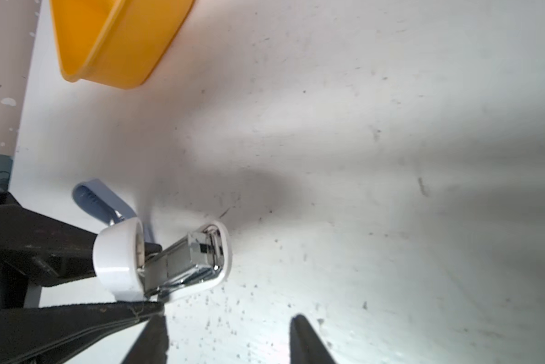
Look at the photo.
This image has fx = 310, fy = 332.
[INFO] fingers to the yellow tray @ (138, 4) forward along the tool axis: 0.206m
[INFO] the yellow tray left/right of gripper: Left
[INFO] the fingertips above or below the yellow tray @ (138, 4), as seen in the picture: Below
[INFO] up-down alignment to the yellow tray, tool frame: Up: 0.076m
